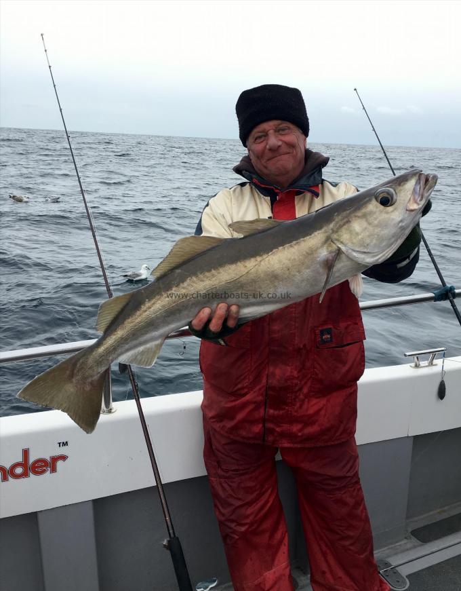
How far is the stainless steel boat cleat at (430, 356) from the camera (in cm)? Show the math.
Edge pixels: (403, 356), (446, 350)
Real span ≈ 30.9 cm
Span in pixels = sqrt((446 - 403)^2 + (356 - 350)^2) = 43 px
Focal length ≈ 520 px
Distance from the camera = focal length * real span / span in pixels = 520 * 30.9 / 43 = 373.7 cm
